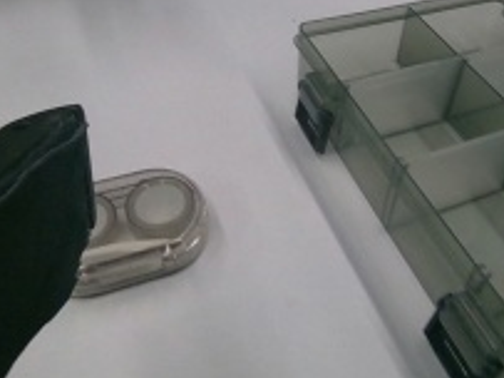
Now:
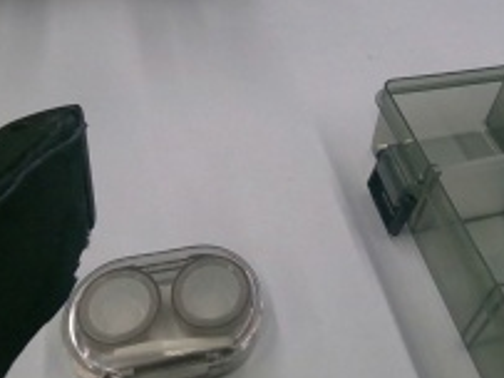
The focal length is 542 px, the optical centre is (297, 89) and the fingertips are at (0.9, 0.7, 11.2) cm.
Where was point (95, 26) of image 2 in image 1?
[40, 17]
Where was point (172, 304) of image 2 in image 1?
[126, 216]
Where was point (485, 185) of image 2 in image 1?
[392, 99]
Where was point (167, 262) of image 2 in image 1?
[121, 187]
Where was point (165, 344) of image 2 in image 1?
[121, 246]
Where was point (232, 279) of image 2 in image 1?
[178, 193]
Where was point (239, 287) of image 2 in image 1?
[184, 198]
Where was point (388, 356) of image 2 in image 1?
[320, 244]
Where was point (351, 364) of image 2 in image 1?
[288, 252]
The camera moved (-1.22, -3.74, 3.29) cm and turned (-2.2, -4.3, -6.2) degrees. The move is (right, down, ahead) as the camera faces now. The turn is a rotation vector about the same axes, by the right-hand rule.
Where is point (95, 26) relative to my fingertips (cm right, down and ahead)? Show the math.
In image 1: (40, 17)
Lens distortion: small
With the camera's turn undone = (40, 17) rotated by (2.2, 4.3, 6.2) degrees = (97, -26)
Shift in y = -26 - 26 = -52 px
Pixels from centre = -26 - 89 = -115 px
Depth = (focal length * move down - pixels from centre * move ahead) / shift = (542 * (-3.74) - (-115) * 3.29) / (-52) = (-2027.08 - (-378.35)) / (-52) = -1648.73 / (-52) = 31.7 cm
Right of the camera = (x - centre x) * depth / focal length = (95 - 297) * 31.7 / 542 = -11.8 cm
Down from the camera = (y - centre y) * depth / focal length = (26 - 89) * 31.7 / 542 = -3.7 cm
Offset = (right, down, depth) - fingertips = (-11.8, -3.7, 31.7) - (0.9, 0.7, 11.2) = (-12.7, -4.4, 20.5) cm
Would the fingertips close on that exact spot? no
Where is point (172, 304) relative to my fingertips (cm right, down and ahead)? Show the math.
In image 1: (126, 216)
Lens distortion: small
With the camera's turn undone = (126, 216) rotated by (2.2, 4.3, 6.2) degrees = (160, 175)
Shift in y = 175 - 304 = -129 px
Pixels from centre = 175 - 89 = 86 px
Depth = (focal length * move down - pixels from centre * move ahead) / shift = (542 * (-3.74) - 86 * 3.29) / (-129) = (-2027.08 - 282.94) / (-129) = -2310.02 / (-129) = 17.9 cm
Right of the camera = (x - centre x) * depth / focal length = (172 - 297) * 17.9 / 542 = -4.1 cm
Down from the camera = (y - centre y) * depth / focal length = (304 - 89) * 17.9 / 542 = 7.1 cm
Offset = (right, down, depth) - fingertips = (-4.1, 7.1, 17.9) - (0.9, 0.7, 11.2) = (-5.0, 6.4, 6.7) cm
Would the fingertips close on that exact spot? no
